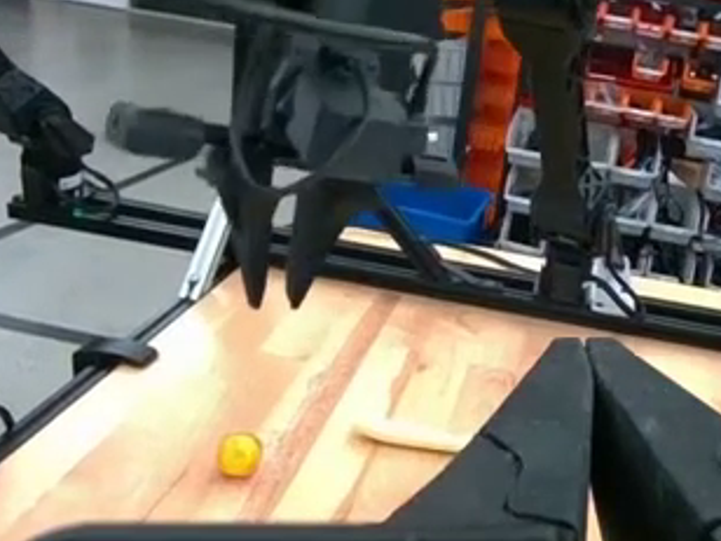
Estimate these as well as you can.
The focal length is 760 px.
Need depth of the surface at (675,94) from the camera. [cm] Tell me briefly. In camera coordinates, the surface at (675,94) has a depth of 220.1 cm.
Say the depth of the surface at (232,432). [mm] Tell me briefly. The surface at (232,432) sits 599 mm from the camera.
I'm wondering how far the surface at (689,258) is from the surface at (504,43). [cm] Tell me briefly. Measured point to point, the surface at (504,43) and the surface at (689,258) are 97.2 cm apart.
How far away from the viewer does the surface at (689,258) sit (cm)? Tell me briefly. Relative to the camera, the surface at (689,258) sits at a depth of 230.8 cm.
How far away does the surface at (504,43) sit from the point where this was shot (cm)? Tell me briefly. Looking through the camera, the surface at (504,43) is about 255.5 cm away.
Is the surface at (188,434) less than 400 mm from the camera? no
